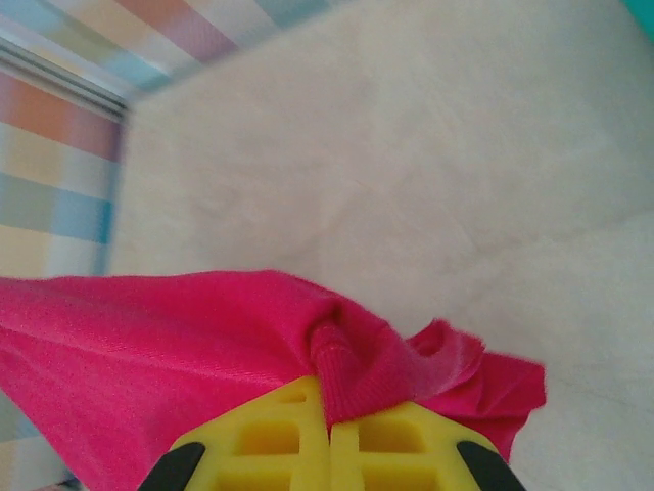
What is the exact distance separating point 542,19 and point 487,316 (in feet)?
0.94

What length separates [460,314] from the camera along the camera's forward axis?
0.38 meters

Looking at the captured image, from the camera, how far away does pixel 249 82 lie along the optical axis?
1.956 ft

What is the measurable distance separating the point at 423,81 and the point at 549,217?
20.0 centimetres

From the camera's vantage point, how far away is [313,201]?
0.49m

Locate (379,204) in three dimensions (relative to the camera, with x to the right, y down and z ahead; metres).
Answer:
(0.063, -0.047, 0.443)

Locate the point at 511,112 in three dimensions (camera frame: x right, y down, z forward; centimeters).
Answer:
(18.1, -12.9, 38.1)

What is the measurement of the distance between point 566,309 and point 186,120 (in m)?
0.61

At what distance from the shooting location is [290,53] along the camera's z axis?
1.836 ft

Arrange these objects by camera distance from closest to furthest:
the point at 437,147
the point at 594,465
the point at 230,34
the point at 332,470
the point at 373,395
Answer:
the point at 332,470 → the point at 373,395 → the point at 594,465 → the point at 437,147 → the point at 230,34

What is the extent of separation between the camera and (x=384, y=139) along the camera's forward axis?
0.45 meters

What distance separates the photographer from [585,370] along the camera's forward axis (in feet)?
1.04

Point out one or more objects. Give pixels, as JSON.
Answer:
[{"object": "shirt", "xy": [358, 373]}]

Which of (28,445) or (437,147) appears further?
(28,445)

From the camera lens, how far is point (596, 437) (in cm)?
30.5

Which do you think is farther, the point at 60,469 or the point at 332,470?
the point at 60,469

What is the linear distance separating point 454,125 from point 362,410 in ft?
1.29

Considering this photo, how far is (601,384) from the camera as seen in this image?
309 mm
